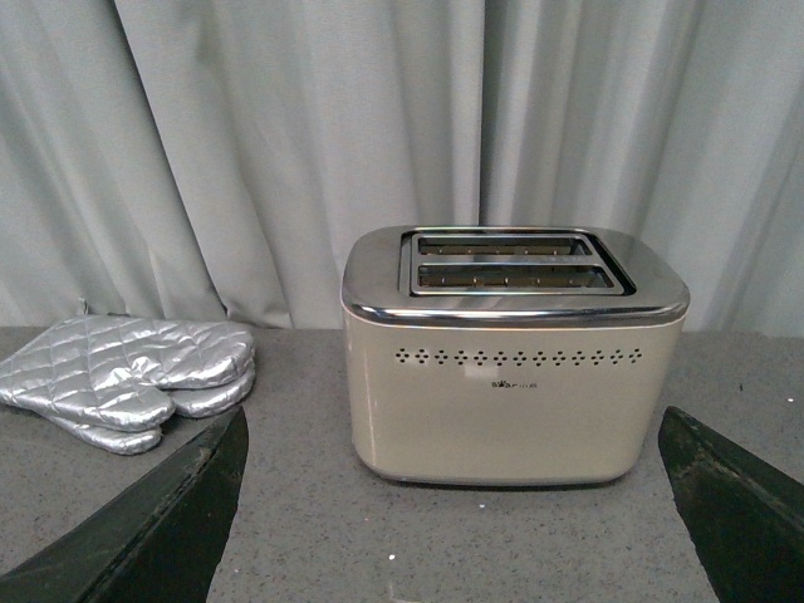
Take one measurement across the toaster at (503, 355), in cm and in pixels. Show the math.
Physical size ≈ 23.1 cm
Edges: (347, 355), (671, 355)
Apparent size = 671 − 347 = 324 px
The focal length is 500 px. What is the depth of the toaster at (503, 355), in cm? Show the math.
Distance = focal length × physical size ÷ apparent size = 500 × 23.1 ÷ 324 = 35.6 cm
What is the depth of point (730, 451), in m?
0.08
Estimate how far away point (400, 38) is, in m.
0.48
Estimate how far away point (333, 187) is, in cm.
52.9
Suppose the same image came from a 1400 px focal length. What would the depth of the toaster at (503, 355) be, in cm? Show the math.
Distance = focal length × physical size ÷ apparent size = 1400 × 23.1 ÷ 324 = 99.8 cm
